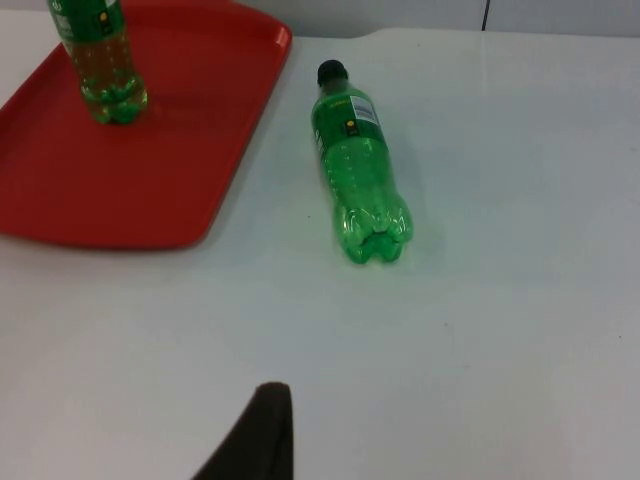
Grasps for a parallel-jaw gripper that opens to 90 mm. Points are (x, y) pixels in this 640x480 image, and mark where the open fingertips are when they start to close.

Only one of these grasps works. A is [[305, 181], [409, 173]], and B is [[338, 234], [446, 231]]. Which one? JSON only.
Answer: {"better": "A", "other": "off_balance"}

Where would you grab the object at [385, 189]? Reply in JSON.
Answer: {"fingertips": [[310, 176], [400, 163]]}

